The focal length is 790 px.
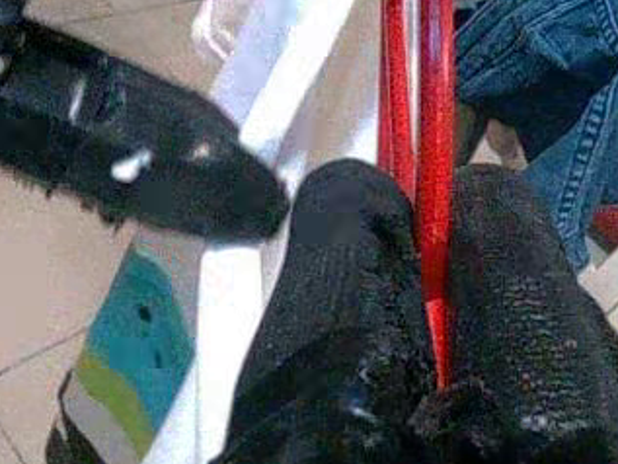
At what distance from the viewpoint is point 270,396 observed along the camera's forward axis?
0.064 meters

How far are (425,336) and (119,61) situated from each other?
0.127 m

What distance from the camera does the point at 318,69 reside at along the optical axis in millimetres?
165

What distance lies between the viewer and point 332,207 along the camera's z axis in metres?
0.078

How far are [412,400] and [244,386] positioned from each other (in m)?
0.014

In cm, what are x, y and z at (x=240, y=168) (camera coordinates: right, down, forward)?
(-1.5, -1.4, 17.1)

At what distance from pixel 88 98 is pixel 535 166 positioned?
0.329 meters

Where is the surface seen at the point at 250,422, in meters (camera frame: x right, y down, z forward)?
(-0.004, 0.015, 0.064)

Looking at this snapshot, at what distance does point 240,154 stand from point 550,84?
352 millimetres

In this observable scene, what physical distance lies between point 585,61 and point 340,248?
40.1 centimetres

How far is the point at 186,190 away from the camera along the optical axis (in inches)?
6.75

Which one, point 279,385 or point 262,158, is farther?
point 262,158

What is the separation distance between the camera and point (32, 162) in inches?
6.69

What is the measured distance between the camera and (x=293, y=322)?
68mm

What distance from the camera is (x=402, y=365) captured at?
65 millimetres

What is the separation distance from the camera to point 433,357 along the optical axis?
7.0 centimetres

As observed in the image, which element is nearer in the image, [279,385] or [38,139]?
[279,385]

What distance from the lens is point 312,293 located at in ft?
0.226

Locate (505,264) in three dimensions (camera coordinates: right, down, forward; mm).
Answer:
(18, 3, 71)
